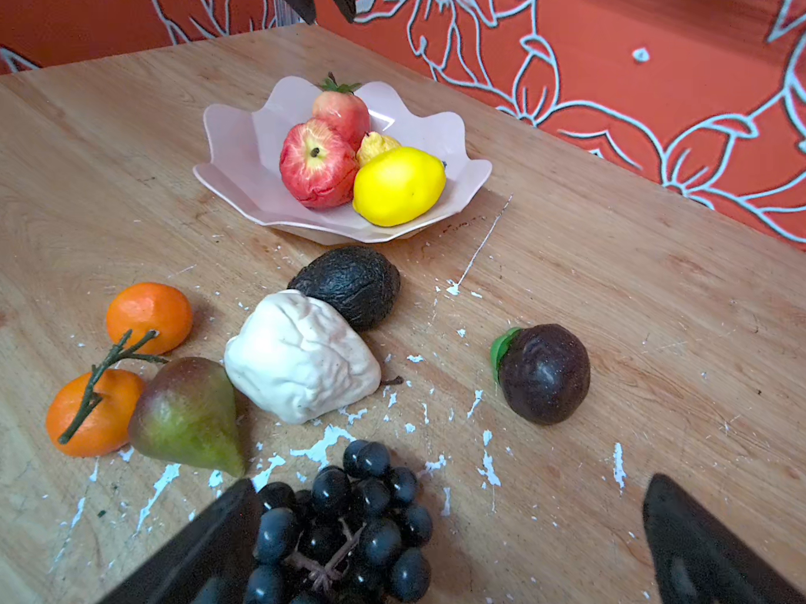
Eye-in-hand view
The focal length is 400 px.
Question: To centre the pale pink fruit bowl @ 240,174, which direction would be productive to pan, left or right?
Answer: left

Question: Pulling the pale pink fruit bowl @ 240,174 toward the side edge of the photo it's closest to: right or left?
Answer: left

